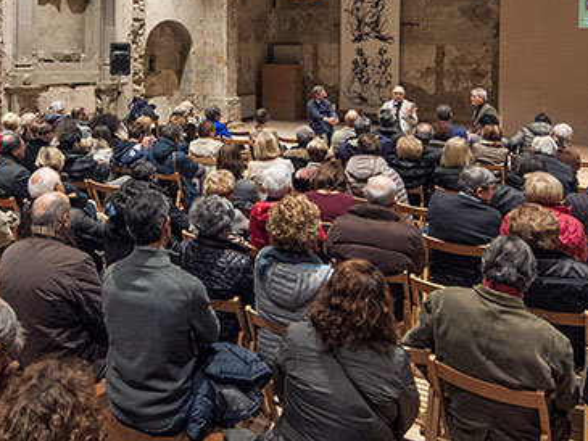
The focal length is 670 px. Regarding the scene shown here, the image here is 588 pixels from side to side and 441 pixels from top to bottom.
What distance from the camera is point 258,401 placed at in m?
2.56

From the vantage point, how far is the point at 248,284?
9.65 feet

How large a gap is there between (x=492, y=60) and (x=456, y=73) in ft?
2.19

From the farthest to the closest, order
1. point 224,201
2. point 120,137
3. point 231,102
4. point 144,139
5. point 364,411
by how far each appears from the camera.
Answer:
point 231,102 > point 120,137 > point 144,139 > point 224,201 > point 364,411

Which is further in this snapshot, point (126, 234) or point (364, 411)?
point (126, 234)

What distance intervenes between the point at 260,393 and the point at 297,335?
2.34ft

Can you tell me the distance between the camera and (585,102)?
3.72 metres

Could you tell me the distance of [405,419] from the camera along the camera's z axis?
2.00 m

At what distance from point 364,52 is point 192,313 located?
12.0m

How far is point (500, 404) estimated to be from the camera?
246cm

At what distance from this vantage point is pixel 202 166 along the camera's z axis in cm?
567

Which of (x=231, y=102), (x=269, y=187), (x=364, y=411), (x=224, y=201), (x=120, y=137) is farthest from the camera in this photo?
(x=231, y=102)

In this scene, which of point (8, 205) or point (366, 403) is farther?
point (8, 205)

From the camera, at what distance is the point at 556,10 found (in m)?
2.48

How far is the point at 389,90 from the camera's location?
13.5 metres

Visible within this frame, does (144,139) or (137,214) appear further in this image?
(144,139)

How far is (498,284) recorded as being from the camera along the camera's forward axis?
8.31 ft

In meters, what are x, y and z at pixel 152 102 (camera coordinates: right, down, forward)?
(-2.58, -2.15, 11.89)

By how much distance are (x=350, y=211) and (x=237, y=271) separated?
92cm

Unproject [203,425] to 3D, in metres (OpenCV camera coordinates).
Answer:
(-0.30, 0.67, 2.26)

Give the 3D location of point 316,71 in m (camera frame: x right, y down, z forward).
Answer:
(0.47, -3.20, 14.37)

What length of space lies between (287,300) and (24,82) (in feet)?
24.0

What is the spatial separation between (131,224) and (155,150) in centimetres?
312
